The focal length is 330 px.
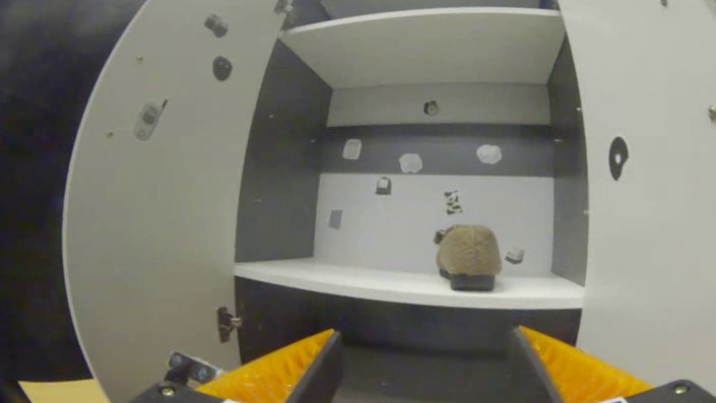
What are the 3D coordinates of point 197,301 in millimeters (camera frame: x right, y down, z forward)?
(-219, 146, 374)

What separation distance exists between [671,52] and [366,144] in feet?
1.992

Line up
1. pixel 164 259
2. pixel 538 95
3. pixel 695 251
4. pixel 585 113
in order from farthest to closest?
pixel 538 95 > pixel 164 259 > pixel 585 113 > pixel 695 251

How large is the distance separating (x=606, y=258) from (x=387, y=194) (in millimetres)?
464

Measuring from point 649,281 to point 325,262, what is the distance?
1.966 feet

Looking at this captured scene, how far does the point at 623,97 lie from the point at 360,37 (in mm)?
444

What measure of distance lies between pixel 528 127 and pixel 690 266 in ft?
1.729

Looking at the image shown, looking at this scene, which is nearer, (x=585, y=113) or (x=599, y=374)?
(x=599, y=374)

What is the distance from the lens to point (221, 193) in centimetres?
42.7

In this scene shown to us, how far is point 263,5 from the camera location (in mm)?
428

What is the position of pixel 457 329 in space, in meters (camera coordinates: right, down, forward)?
(0.181, 0.281, 0.556)

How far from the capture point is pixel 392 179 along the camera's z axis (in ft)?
2.154

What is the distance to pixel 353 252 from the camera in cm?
66.6

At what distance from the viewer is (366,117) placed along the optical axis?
27.49 inches

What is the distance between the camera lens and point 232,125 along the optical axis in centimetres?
43.2

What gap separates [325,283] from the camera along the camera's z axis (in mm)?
390

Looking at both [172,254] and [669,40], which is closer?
[669,40]

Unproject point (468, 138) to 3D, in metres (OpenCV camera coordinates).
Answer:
(0.217, -0.144, 0.607)

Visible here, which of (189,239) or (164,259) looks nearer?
(164,259)

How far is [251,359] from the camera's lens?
0.457 meters

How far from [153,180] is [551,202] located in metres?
0.633

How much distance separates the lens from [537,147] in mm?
551

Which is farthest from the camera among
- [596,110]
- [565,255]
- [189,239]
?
[565,255]
